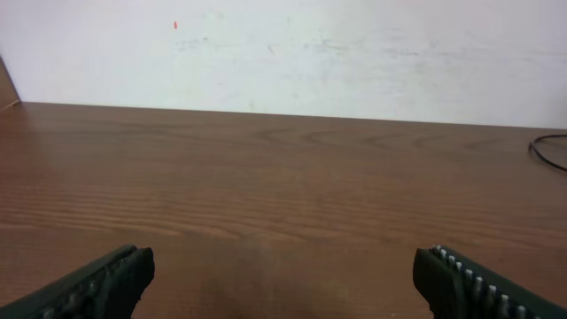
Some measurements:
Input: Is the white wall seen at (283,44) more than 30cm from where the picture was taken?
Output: Yes
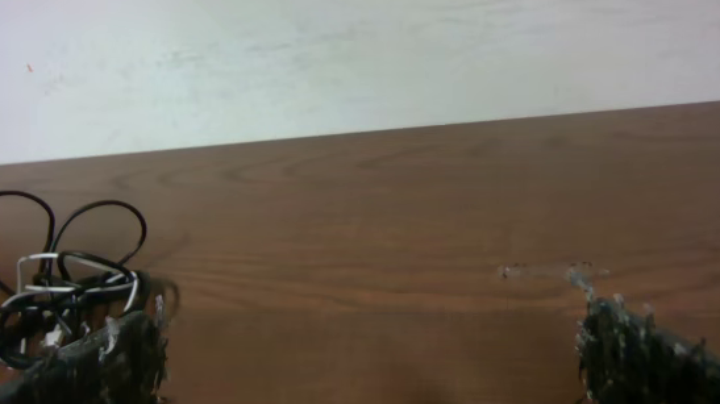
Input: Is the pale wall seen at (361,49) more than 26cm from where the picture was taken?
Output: Yes
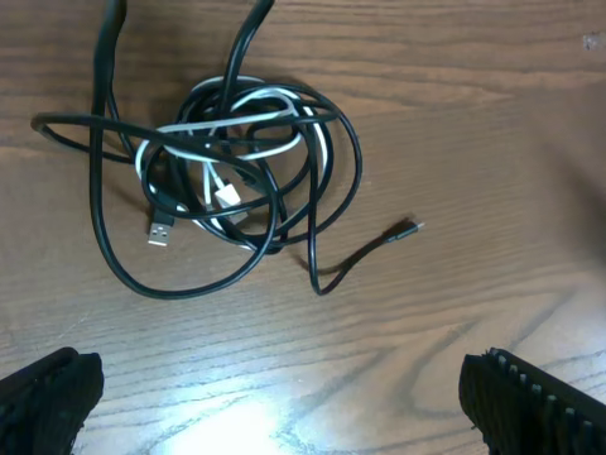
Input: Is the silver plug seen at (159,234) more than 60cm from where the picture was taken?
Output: No
